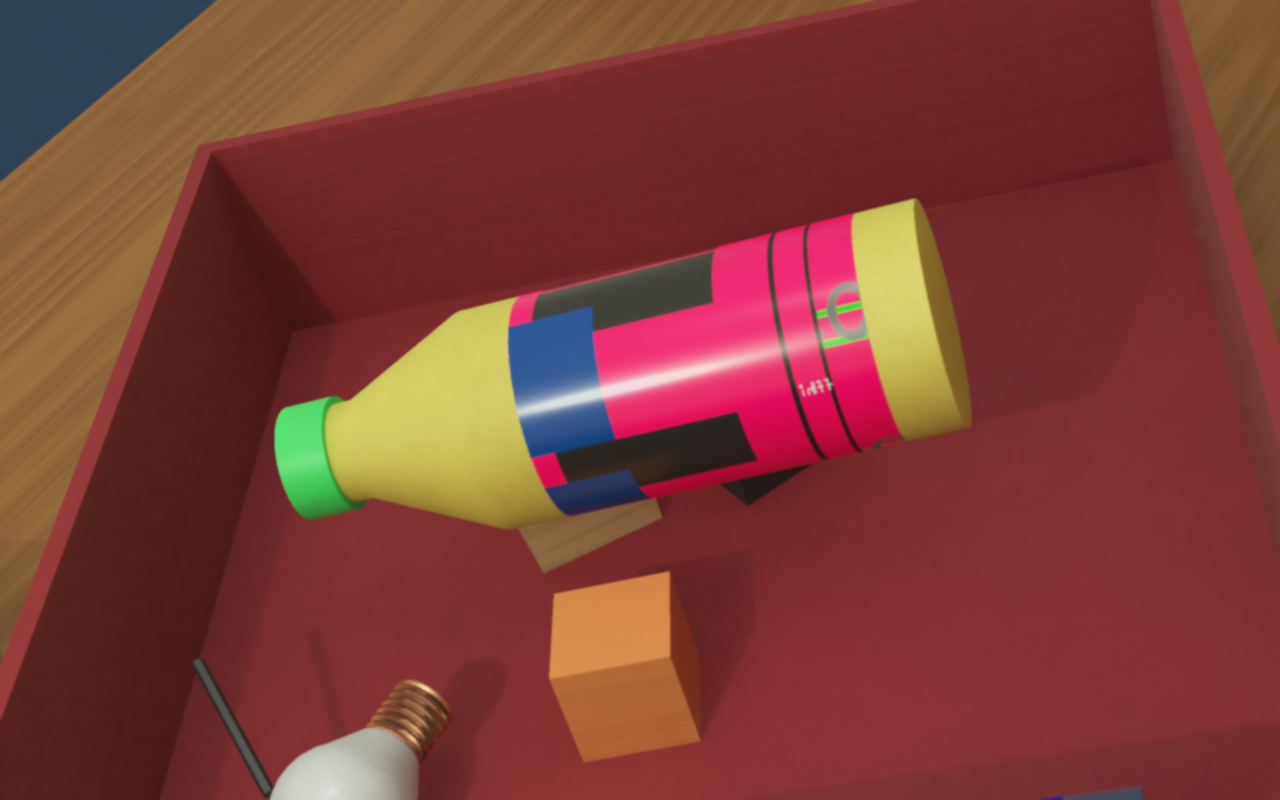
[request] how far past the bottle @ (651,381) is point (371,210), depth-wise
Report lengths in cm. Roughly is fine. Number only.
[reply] 18
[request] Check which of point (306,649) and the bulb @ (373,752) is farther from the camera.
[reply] point (306,649)
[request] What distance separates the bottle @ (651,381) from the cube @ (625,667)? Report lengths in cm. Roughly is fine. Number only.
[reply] 7
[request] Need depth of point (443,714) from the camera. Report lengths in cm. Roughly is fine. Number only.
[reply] 55
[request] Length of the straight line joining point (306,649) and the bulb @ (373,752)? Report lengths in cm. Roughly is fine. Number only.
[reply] 9
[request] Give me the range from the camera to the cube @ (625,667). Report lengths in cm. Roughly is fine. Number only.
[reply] 53
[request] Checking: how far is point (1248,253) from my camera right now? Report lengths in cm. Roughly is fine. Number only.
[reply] 52
